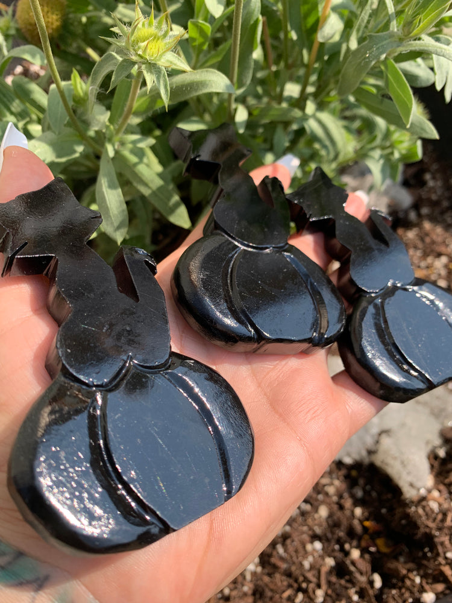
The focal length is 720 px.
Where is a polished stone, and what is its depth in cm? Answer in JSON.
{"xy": [249, 260], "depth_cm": 27.6}
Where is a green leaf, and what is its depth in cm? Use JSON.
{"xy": [187, 87], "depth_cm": 27.3}
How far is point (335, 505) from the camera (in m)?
0.34
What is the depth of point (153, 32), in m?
0.22
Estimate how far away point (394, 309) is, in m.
0.29
